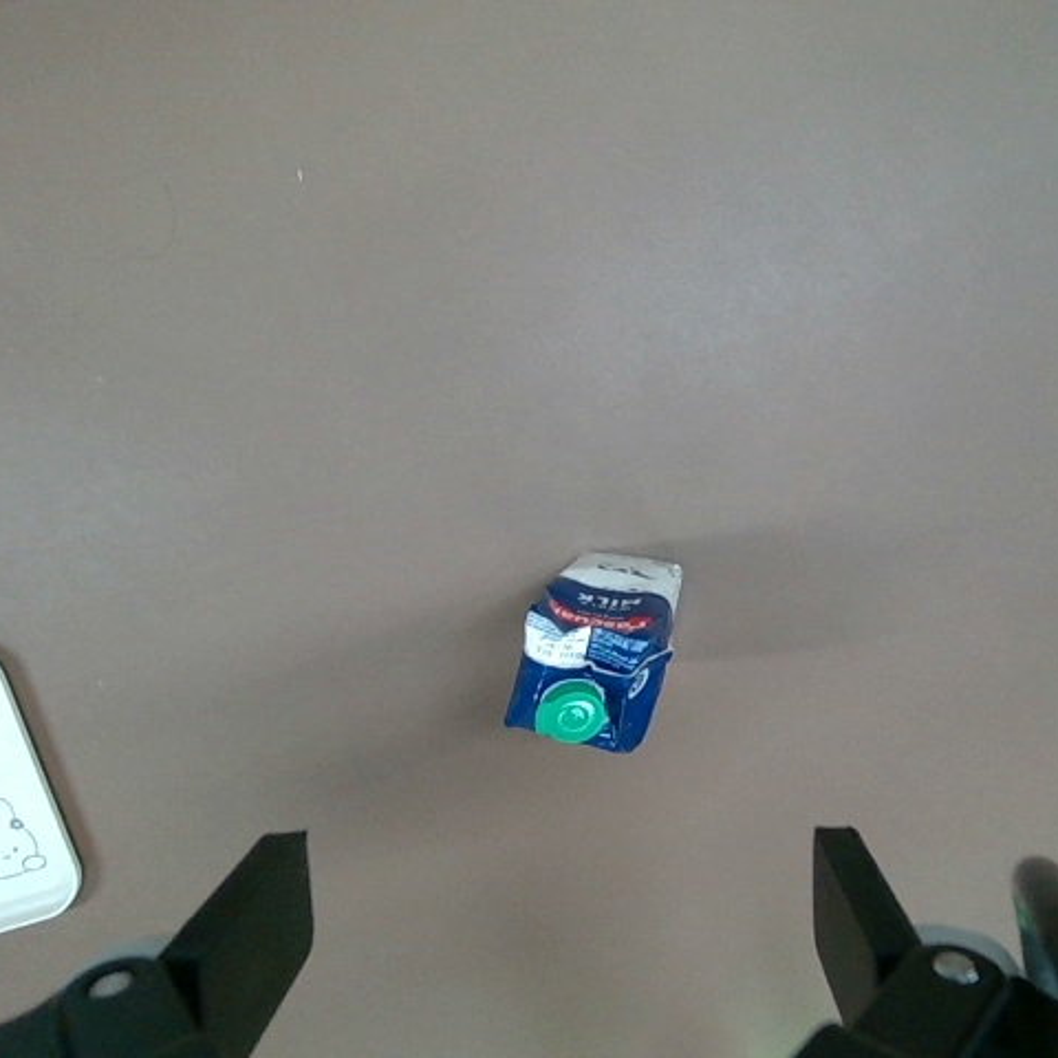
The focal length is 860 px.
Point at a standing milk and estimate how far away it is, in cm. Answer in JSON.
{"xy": [596, 655], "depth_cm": 41.7}
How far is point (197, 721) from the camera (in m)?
0.636
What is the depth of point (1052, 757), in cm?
62.3
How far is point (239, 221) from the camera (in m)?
0.588
